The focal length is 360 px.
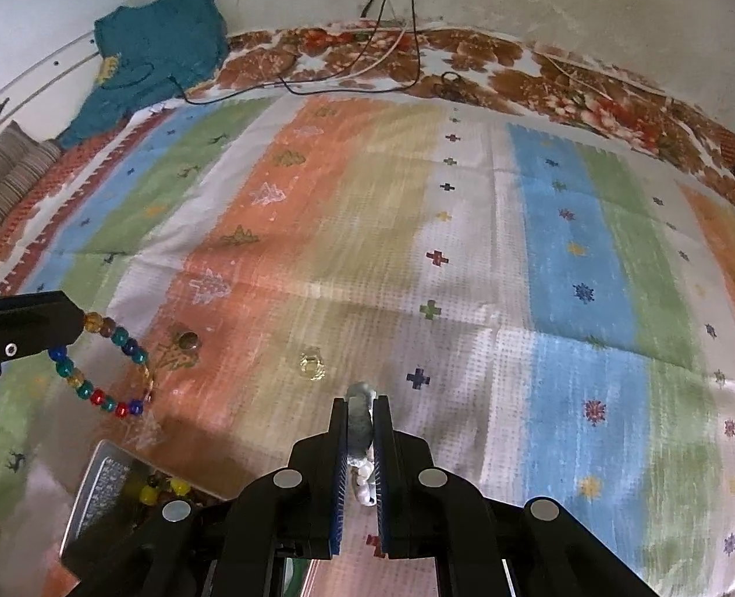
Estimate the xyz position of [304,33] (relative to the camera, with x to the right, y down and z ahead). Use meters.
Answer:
(-0.158, -0.680, 0.719)

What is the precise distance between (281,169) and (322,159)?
0.163 feet

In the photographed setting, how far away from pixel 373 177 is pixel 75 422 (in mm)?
386

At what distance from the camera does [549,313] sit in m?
0.275

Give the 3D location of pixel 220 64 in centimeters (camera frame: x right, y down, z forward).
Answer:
(-34.9, -57.4, 67.8)

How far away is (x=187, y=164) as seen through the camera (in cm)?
43.2

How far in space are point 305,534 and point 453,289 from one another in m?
0.248

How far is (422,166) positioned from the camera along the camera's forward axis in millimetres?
401

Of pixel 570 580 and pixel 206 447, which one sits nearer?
pixel 570 580

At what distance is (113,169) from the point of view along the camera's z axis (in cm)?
46.0

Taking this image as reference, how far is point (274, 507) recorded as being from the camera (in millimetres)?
65

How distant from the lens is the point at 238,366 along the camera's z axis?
0.840 feet

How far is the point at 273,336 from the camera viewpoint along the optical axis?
0.272 m

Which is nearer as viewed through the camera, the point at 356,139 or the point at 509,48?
the point at 356,139

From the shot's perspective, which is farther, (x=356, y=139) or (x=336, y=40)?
(x=336, y=40)

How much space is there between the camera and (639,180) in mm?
425

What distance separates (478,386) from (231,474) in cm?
18.1
